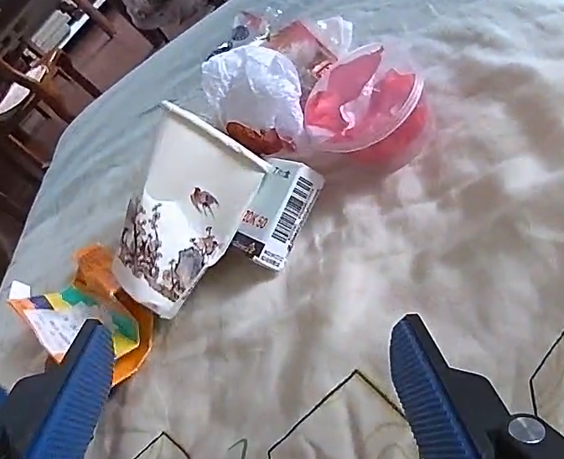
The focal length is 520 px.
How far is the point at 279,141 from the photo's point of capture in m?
0.221

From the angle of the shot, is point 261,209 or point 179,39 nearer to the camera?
point 261,209

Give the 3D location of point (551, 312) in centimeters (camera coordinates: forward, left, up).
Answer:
(13.9, -8.1, -2.6)

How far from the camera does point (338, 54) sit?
0.253 metres

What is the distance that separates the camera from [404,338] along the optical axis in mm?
110

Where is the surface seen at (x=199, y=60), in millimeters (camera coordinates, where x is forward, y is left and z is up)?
(404, 67, 138)

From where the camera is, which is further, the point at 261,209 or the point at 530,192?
the point at 261,209

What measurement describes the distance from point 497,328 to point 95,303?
0.739ft

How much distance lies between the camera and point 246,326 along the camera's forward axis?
21.5 centimetres

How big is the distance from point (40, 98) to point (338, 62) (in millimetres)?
1333

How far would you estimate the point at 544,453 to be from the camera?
0.227 feet

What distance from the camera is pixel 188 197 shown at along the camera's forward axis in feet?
0.730

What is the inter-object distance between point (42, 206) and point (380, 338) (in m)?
0.392

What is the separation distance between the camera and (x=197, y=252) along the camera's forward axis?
22.3 cm

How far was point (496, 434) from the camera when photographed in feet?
0.250

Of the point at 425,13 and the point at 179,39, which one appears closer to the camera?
the point at 425,13

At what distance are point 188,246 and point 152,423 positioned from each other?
0.082 meters
